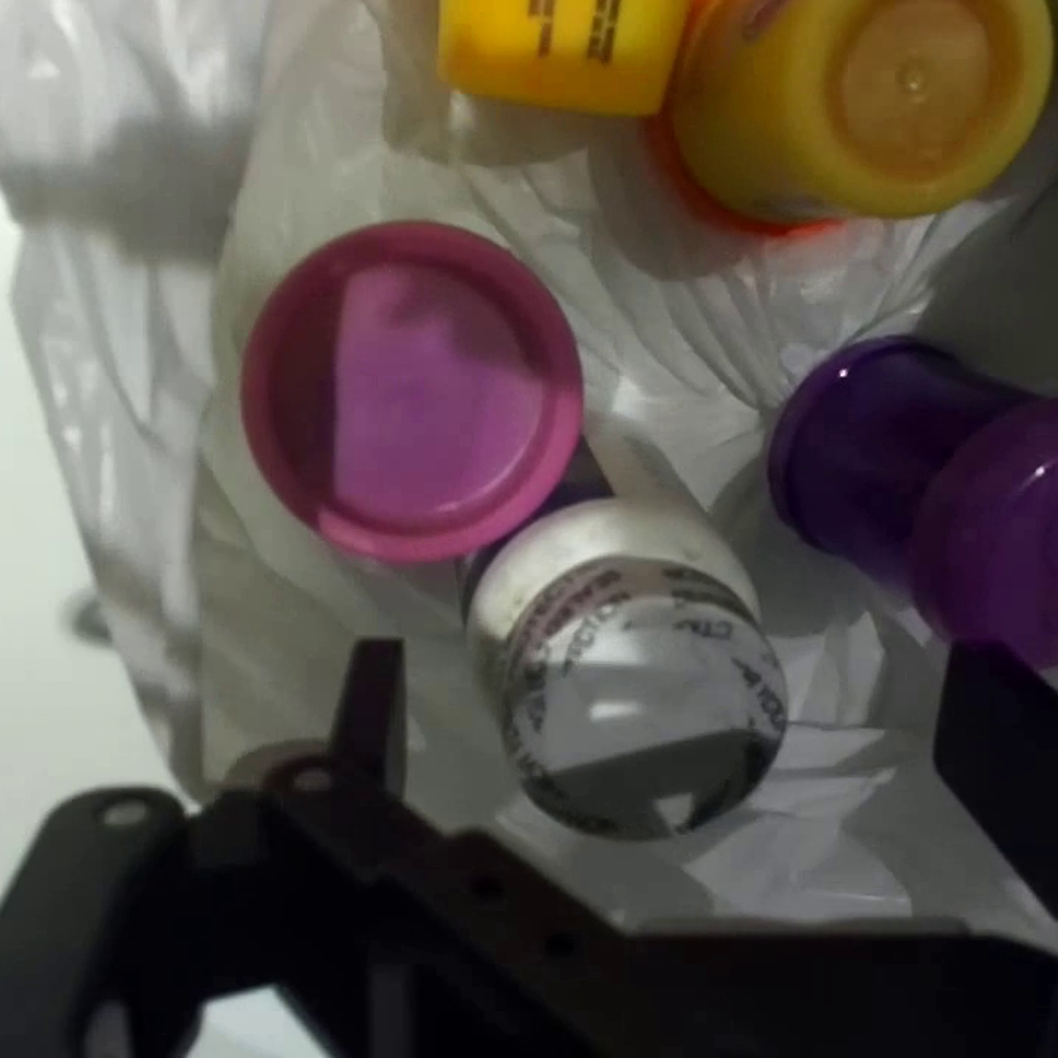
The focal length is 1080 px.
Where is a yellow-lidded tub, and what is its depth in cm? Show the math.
Location: (553, 53)
Opposite edges: (438, 57), (675, 57)
Apparent span = 675 - 438 = 237 px
Real span ≈ 3.6 cm
Distance = focal length · real span / apparent span = 1080 · 3.6 / 237 = 16.4 cm
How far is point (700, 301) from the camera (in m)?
0.210
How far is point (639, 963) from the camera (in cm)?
8.2
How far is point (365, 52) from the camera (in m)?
0.189
